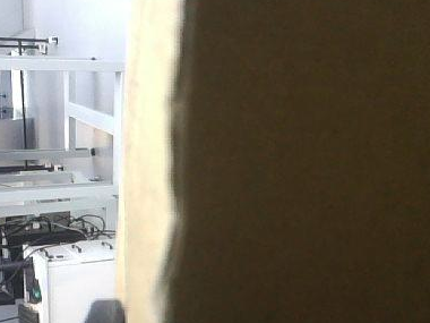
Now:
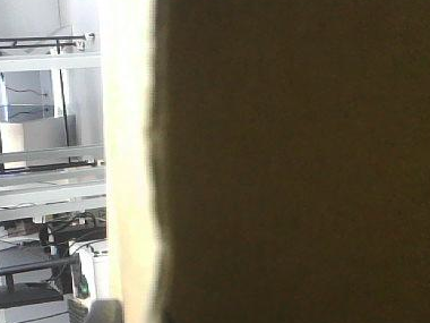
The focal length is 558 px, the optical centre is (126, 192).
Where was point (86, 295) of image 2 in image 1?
[38, 300]
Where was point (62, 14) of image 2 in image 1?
[25, 16]
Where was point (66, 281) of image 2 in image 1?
[17, 285]
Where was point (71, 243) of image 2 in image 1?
[25, 246]
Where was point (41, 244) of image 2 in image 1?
out of view
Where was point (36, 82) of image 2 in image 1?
out of view
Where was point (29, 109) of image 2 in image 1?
out of view
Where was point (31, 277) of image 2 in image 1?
out of view
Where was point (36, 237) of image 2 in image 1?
out of view
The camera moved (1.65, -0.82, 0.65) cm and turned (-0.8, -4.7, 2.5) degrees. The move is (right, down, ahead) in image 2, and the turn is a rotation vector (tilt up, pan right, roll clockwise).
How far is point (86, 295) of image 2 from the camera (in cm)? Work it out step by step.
Same point in image 1: (38, 300)
Lens distortion: small
Without the rotation = (38, 300) rotated by (0.8, 4.7, -2.5) degrees = (89, 294)
Shift in x = 89 - 86 = 3 px, too small to triangulate
Estimated depth ≈ 264.9 cm
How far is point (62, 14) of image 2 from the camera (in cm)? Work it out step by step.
Same point in image 1: (25, 16)
Lens distortion: small
Without the rotation = (25, 16) rotated by (0.8, 4.7, -2.5) degrees = (64, 13)
Shift in x = 64 - 62 = 2 px, too small to triangulate
Estimated depth ≈ 458.7 cm
